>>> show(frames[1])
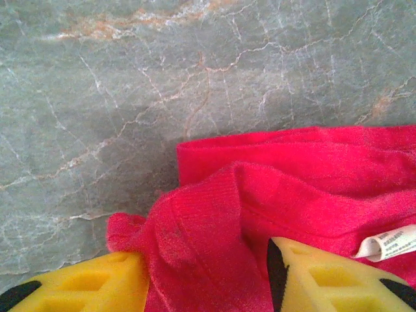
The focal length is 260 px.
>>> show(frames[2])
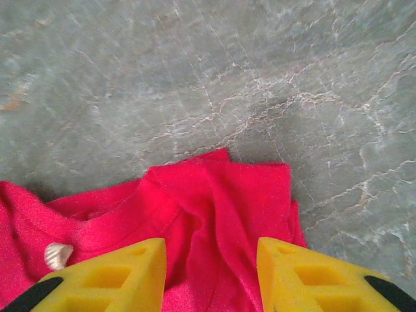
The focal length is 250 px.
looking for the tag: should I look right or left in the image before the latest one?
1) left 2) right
2)
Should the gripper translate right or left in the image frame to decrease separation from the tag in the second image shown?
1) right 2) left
2)
